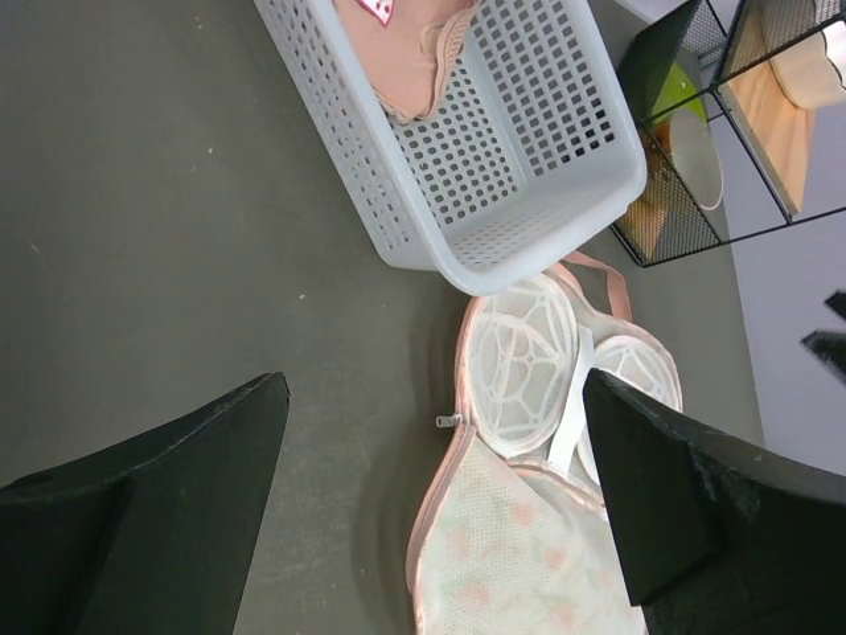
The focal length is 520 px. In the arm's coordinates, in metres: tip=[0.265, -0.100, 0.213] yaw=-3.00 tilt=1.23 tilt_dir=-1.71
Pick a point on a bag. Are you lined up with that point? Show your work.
Bag: at (512, 554)
Spot straight below the gripper: (232, 421)
Error right in the picture: about 0.197 m
Error up in the picture: about -0.089 m
Picture right, in the arm's axes = (cos(yaw), sin(yaw)) = (cos(-3.00), sin(-3.00)) = (-0.990, -0.141)
Picture up, in the arm's axes = (-sin(yaw), cos(yaw)) = (0.141, -0.990)
Move = error right * picture right + error up * picture up = 0.197 * (-0.990, -0.141) + (-0.089) * (0.141, -0.990) = (-0.208, 0.060) m
Target = tip + move = (0.265, -0.100) + (-0.208, 0.060) = (0.057, -0.040) m
Distance to move = sqrt((-0.208)^2 + 0.060^2) = 0.216 m
Lined up (within 0.02 m)? 0.216 >= 0.02, so no
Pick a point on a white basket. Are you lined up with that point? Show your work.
White basket: at (480, 192)
Spot straight below the gripper: (232, 421)
Error right in the picture: about 0.192 m
Error up in the picture: about 0.205 m
Picture right, in the arm's axes = (cos(yaw), sin(yaw)) = (cos(-3.00), sin(-3.00)) = (-0.990, -0.141)
Picture up, in the arm's axes = (-sin(yaw), cos(yaw)) = (0.141, -0.990)
Move = error right * picture right + error up * picture up = 0.192 * (-0.990, -0.141) + 0.205 * (0.141, -0.990) = (-0.161, -0.230) m
Target = tip + move = (0.265, -0.100) + (-0.161, -0.230) = (0.104, -0.330) m
Distance to move = sqrt((-0.161)^2 + (-0.230)^2) = 0.281 m
Lined up (within 0.02 m)? 0.281 >= 0.02, so no
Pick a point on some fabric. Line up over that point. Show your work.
Fabric: at (406, 56)
Spot straight below the gripper: (232, 421)
Error right in the picture: about 0.088 m
Error up in the picture: about 0.269 m
Picture right, in the arm's axes = (cos(yaw), sin(yaw)) = (cos(-3.00), sin(-3.00)) = (-0.990, -0.141)
Picture up, in the arm's axes = (-sin(yaw), cos(yaw)) = (0.141, -0.990)
Move = error right * picture right + error up * picture up = 0.088 * (-0.990, -0.141) + 0.269 * (0.141, -0.990) = (-0.049, -0.279) m
Target = tip + move = (0.265, -0.100) + (-0.049, -0.279) = (0.216, -0.379) m
Distance to move = sqrt((-0.049)^2 + (-0.279)^2) = 0.283 m
Lined up before the move (within 0.02 m)? 0.283 >= 0.02, so no
